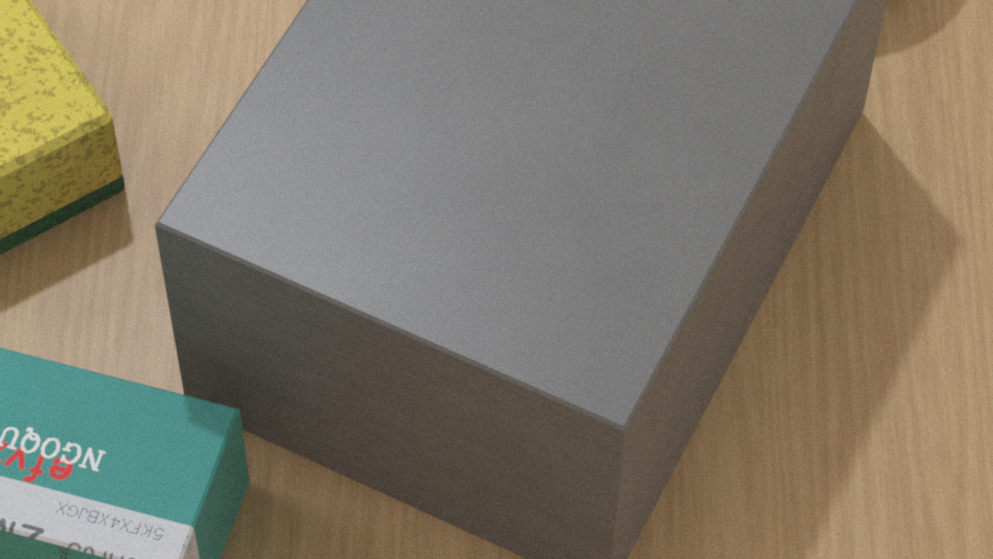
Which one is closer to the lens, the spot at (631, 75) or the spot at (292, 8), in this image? the spot at (631, 75)
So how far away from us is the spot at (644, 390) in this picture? roughly 0.630 meters
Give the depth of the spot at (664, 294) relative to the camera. roughly 0.644 meters
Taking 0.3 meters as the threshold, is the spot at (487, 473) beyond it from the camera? yes
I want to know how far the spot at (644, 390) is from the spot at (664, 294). roughly 0.026 meters
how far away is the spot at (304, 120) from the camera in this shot roughly 0.669 meters
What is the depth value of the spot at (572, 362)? roughly 0.634 meters
